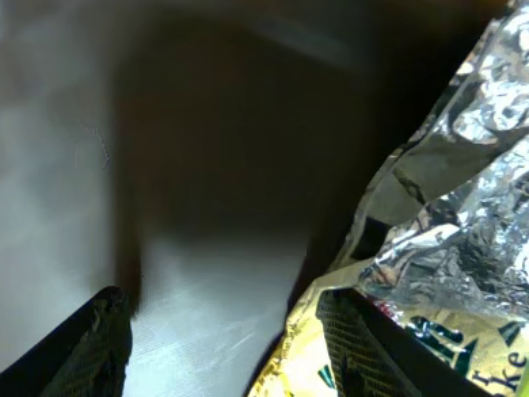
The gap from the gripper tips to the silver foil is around 6.2 centimetres.
